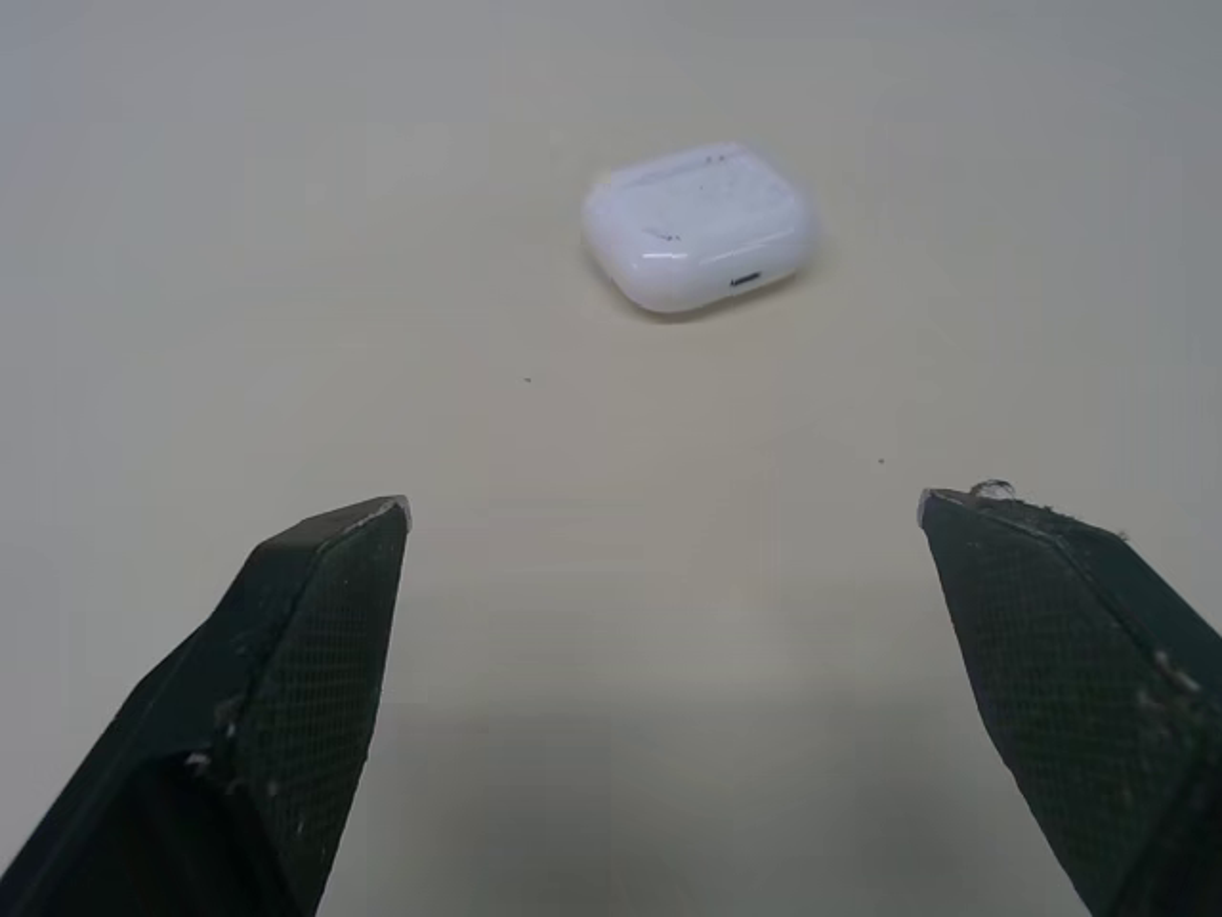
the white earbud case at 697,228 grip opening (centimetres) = 5
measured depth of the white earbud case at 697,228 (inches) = 7
